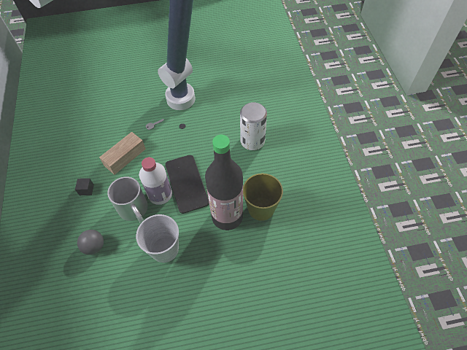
**Depth of the cup at (159, 238) from the viewer?**
~91.8cm

**The bottle at (225, 187) vs the phone at (187, 184), which is nearer the lens?**
the bottle

**i need the depth for the spot at pixel (155, 160)**
~104.2cm

